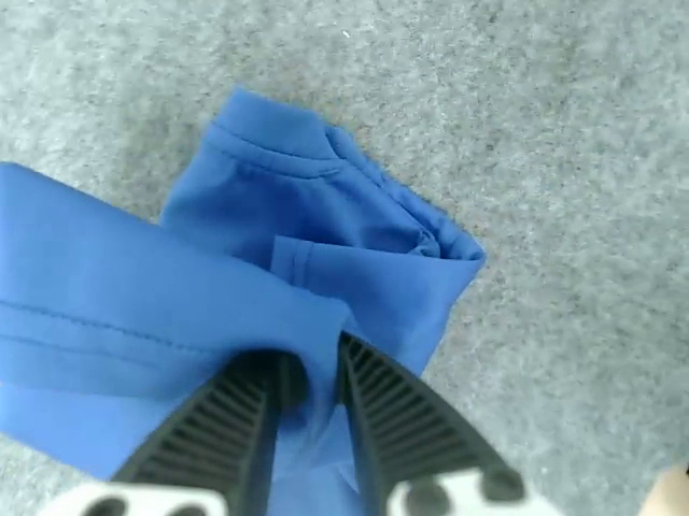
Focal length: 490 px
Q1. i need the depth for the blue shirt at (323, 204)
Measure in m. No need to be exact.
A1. 0.16m.

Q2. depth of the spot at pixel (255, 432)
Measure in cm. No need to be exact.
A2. 9cm.

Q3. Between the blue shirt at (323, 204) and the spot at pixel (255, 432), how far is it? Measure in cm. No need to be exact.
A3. 8cm.

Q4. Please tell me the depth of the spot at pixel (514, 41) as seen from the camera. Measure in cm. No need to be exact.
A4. 17cm.

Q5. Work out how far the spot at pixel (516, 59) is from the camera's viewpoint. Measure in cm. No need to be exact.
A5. 17cm.

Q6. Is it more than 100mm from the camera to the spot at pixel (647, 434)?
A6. Yep.

